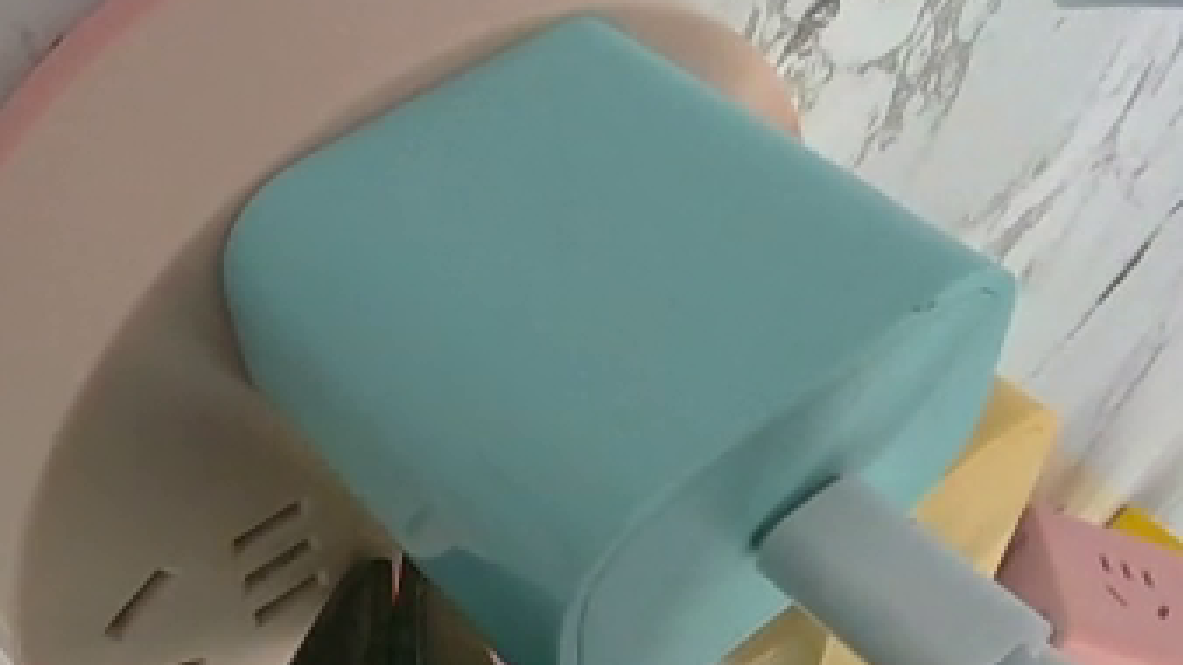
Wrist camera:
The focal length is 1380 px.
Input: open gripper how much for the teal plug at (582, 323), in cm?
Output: Roughly 4.0 cm.
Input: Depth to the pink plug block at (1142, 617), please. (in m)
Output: Roughly 0.368 m.
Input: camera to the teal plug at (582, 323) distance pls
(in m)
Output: Roughly 0.092 m.
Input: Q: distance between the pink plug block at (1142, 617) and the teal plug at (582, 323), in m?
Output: Roughly 0.340 m.
